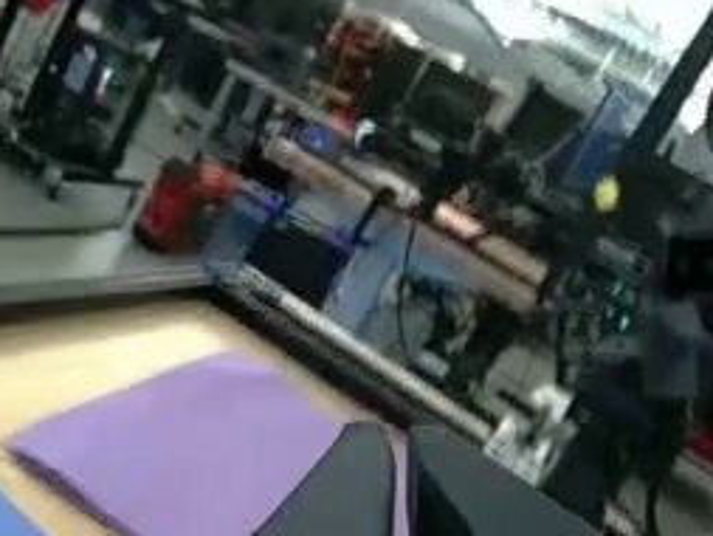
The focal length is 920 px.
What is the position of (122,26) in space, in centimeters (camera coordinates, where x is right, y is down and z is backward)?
(-106.0, -108.3, -411.6)

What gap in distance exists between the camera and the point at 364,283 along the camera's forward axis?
7.840 feet

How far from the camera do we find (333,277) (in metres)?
2.595

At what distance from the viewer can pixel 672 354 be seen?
56.5cm

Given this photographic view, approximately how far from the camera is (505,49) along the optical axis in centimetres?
503.4

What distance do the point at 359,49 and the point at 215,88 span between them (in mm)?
736

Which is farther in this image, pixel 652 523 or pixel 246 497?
pixel 652 523

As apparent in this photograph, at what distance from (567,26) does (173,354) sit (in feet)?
15.454

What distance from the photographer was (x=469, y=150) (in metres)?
2.444

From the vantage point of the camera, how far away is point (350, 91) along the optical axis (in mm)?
4459

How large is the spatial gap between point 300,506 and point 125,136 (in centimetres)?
429.5

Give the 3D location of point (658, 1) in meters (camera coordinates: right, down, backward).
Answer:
(1.579, -1.398, -4.928)

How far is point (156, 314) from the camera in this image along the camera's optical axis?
0.710 m

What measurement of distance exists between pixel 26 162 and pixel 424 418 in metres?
3.568

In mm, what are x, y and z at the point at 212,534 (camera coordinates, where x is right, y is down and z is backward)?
(-74, 136, -457)

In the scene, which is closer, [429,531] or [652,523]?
[429,531]

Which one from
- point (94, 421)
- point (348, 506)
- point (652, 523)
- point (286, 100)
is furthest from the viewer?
point (286, 100)

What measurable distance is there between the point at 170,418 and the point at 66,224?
3.158 metres

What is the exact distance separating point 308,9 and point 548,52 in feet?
4.655

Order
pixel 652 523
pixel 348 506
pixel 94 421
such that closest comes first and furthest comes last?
pixel 348 506
pixel 94 421
pixel 652 523

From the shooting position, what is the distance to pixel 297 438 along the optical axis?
0.621 meters

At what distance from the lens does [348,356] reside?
850mm

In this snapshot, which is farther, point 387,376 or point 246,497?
point 387,376
